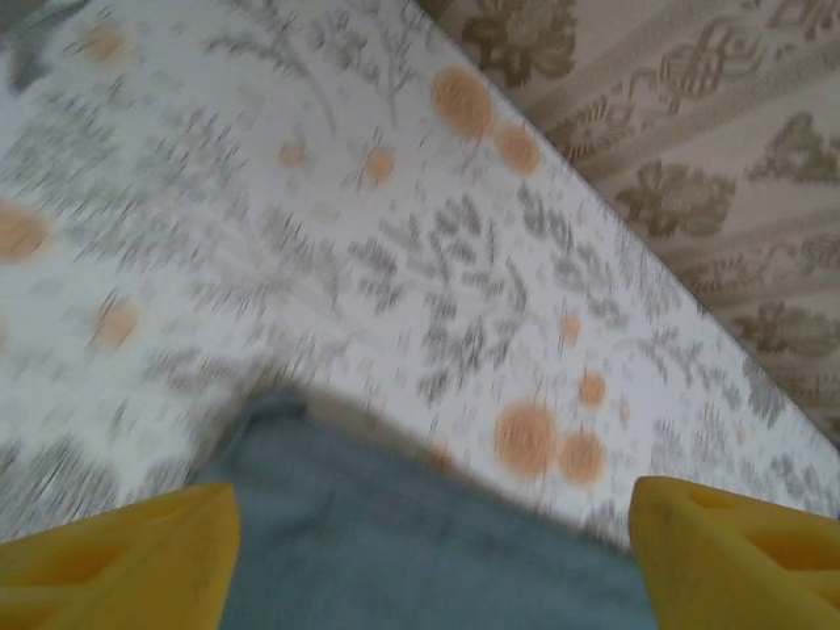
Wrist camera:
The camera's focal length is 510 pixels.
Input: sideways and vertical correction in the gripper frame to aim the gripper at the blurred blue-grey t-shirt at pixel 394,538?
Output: left by 15 mm / down by 115 mm
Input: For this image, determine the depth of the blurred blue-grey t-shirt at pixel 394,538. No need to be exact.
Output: 225 mm
